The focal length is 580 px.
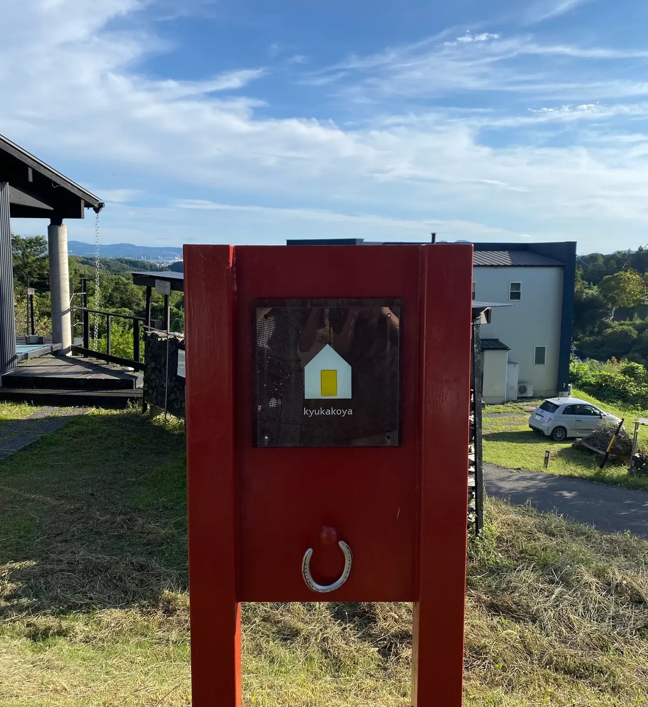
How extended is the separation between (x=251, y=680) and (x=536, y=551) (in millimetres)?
3231

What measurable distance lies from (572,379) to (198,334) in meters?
31.4

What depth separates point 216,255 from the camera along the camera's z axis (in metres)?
1.63

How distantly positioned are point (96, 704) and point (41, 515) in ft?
10.7

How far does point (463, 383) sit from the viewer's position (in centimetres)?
166

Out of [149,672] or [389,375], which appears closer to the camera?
[389,375]

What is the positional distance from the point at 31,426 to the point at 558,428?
47.4 feet

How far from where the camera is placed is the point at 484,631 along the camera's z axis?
4.06 metres

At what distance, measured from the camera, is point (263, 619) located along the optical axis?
13.7 feet

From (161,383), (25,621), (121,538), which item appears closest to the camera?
(25,621)

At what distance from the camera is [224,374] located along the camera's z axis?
5.39ft

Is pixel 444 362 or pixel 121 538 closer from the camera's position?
pixel 444 362

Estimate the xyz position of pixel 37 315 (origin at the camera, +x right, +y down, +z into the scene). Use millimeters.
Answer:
(-10736, -1406, 21844)

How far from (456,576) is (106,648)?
2.91 meters

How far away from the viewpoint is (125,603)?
4.27 metres

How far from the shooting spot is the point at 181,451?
8.10 m

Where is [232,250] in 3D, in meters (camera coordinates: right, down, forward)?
(-0.26, -0.29, 1.66)

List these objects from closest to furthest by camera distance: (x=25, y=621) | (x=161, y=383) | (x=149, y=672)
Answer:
(x=149, y=672), (x=25, y=621), (x=161, y=383)

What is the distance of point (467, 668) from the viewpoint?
12.0 feet

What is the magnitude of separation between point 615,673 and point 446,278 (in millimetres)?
3316

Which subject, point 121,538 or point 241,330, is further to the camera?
point 121,538

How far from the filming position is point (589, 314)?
3928 cm

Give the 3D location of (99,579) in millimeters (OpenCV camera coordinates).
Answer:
(-1768, 1781, 4582)
